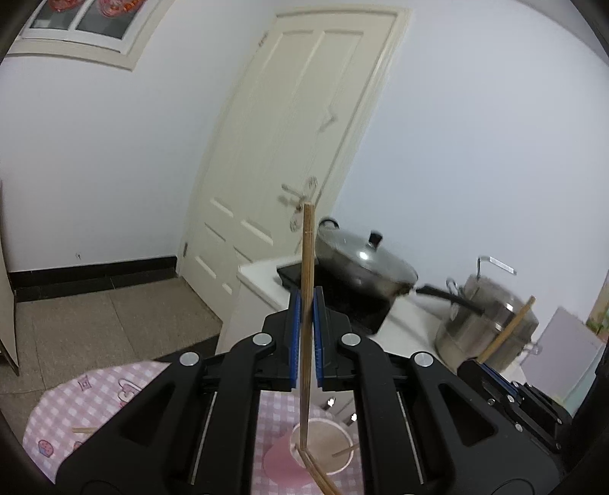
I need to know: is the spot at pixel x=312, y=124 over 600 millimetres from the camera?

Yes

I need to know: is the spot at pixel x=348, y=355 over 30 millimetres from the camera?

Yes

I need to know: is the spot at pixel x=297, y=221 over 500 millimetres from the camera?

Yes

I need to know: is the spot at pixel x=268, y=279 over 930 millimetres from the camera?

No

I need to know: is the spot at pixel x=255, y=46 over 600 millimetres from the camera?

Yes

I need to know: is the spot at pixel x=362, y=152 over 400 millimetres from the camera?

Yes

